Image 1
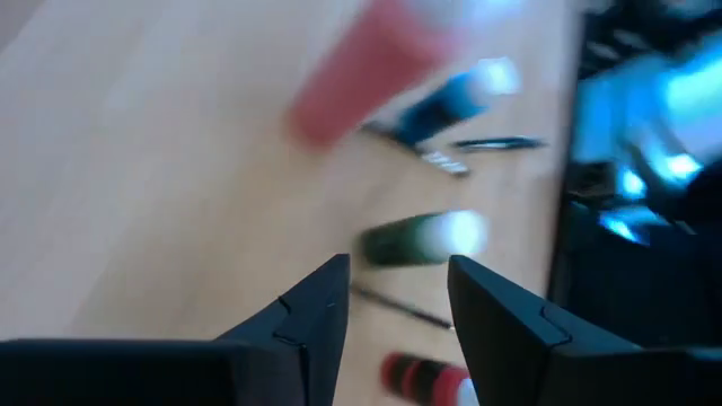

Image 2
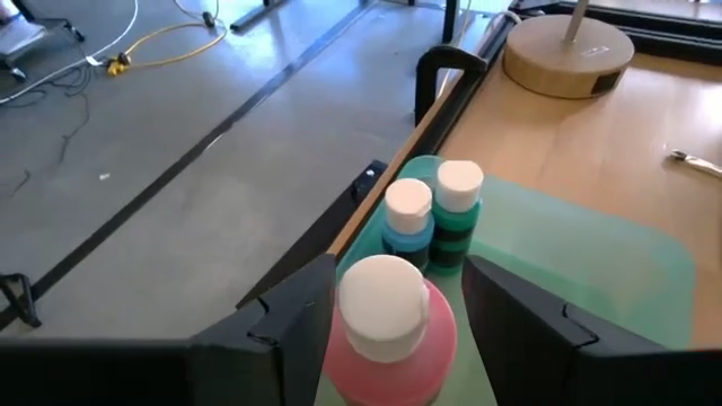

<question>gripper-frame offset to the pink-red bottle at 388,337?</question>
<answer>left by 0.3 cm, down by 1.3 cm and back by 1.5 cm</answer>
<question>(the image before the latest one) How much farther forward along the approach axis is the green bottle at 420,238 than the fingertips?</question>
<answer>approximately 10.1 cm</answer>
